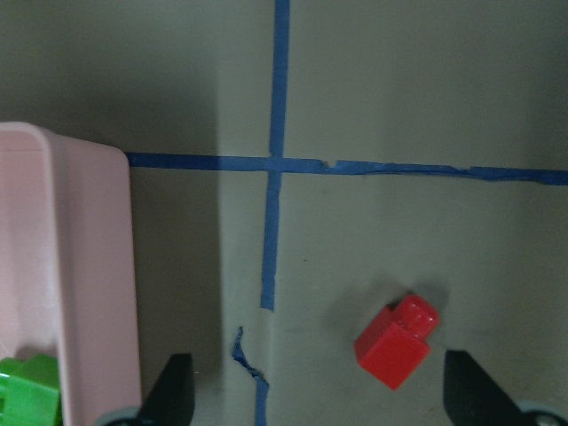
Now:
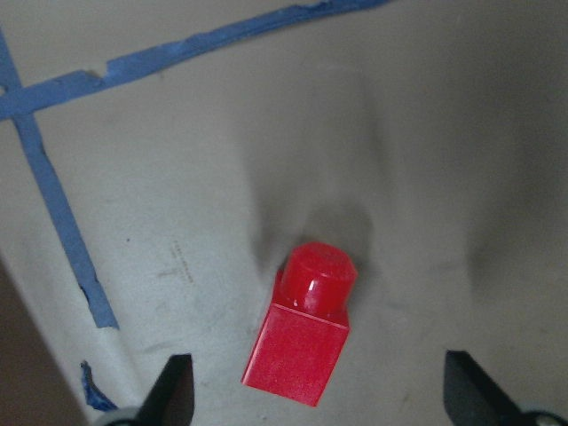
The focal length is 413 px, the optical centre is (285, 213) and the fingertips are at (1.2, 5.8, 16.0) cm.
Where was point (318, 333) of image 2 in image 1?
[412, 347]
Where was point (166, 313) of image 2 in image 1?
[306, 311]
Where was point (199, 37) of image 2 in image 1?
[393, 165]
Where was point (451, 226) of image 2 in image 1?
[494, 310]
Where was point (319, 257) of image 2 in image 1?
[421, 304]
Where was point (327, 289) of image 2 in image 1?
[424, 323]
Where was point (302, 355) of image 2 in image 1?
[399, 357]
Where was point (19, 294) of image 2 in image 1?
[220, 273]
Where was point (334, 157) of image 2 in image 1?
[441, 251]
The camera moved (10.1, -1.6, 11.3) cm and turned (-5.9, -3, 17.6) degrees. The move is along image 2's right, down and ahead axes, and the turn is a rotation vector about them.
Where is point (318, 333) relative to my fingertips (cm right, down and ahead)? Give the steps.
In image 1: (412, 347)
Lens distortion: small
Without the rotation = (412, 347) rotated by (5.9, 3, -17.6) degrees = (461, 257)
Parallax in x = 461 - 318 = 143 px
Pixels from centre = 461 - 285 = 176 px
Depth = (focal length × move right - pixels from centre × move ahead) / parallax = (413 × 10.1 - 176 × 11.3) / 143 = (4171.3 - 1988.8) / 143 = 2182.5 / 143 = 15.3 cm
Right of the camera = (x - centre x) × depth / focal length = (318 - 285) × 15.3 / 413 = 1.2 cm
Down from the camera = (y - centre y) × depth / focal length = (333 - 213) × 15.3 / 413 = 4.4 cm
Offset = (right, down, depth) - fingertips = (1.2, 4.4, 15.3) - (1.2, 5.8, 16.0) = (0.0, -1.4, -0.7) cm
Between the fingers? maybe
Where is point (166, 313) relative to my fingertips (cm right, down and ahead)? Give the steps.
In image 1: (306, 311)
Lens distortion: small
Without the rotation = (306, 311) rotated by (5.9, 3, -17.6) degrees = (349, 254)
Parallax in x = 349 - 166 = 183 px
Pixels from centre = 349 - 285 = 64 px
Depth = (focal length × move right - pixels from centre × move ahead) / parallax = (413 × 10.1 - 64 × 11.3) / 183 = (4171.3 - 723.2) / 183 = 3448.1 / 183 = 18.8 cm
Right of the camera = (x - centre x) × depth / focal length = (166 - 285) × 18.8 / 413 = -5.4 cm
Down from the camera = (y - centre y) × depth / focal length = (313 - 213) × 18.8 / 413 = 4.6 cm
Offset = (right, down, depth) - fingertips = (-5.4, 4.6, 18.8) - (1.2, 5.8, 16.0) = (-6.6, -1.2, 2.8) cm
Between the fingers? no
